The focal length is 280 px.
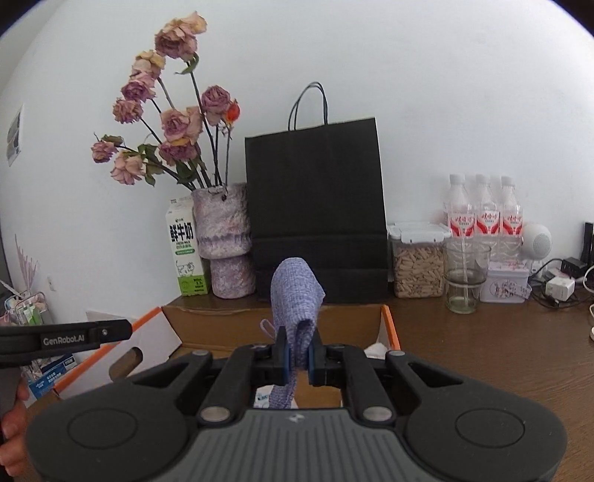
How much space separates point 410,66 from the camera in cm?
43.4

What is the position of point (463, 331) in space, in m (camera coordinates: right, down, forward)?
(0.246, 0.095, 0.350)

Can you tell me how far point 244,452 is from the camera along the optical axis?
0.142 ft

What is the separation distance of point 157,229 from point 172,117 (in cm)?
42.2

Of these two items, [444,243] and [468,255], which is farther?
[444,243]

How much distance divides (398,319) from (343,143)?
308 mm

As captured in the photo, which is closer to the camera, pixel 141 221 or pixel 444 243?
pixel 444 243

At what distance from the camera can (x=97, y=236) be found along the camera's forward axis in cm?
82.7

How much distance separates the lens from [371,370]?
0.256ft

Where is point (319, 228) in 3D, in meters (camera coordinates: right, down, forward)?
(0.038, -0.070, 0.491)

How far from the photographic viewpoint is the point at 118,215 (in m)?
0.766

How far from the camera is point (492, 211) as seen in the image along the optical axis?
1.449 feet

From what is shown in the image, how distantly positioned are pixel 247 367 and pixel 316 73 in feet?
2.024

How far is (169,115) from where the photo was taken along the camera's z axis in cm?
38.8

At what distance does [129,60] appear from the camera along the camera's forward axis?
58.3cm

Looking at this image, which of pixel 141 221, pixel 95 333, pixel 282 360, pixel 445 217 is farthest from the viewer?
pixel 141 221

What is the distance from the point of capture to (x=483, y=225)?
45.3 centimetres

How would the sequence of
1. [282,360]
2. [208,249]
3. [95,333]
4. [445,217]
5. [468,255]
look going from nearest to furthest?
[282,360] → [95,333] → [468,255] → [445,217] → [208,249]

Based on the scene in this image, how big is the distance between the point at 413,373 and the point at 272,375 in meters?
0.047

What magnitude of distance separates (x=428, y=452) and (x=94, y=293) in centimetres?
126.0

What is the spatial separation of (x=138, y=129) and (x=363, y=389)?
2.905ft

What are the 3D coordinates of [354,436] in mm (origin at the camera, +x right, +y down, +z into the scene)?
(12, 34, 48)

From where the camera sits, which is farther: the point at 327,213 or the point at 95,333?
the point at 327,213
